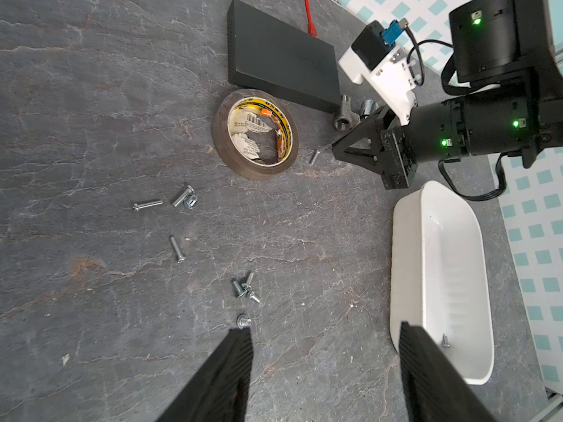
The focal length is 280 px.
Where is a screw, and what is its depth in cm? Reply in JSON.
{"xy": [139, 206], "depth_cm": 24.5}
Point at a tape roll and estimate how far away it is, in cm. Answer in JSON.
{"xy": [243, 112], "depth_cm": 32.5}
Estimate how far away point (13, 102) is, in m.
0.22
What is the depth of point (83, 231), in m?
0.22
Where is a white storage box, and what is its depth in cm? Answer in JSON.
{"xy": [440, 290], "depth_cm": 45.9}
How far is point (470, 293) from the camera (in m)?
0.45
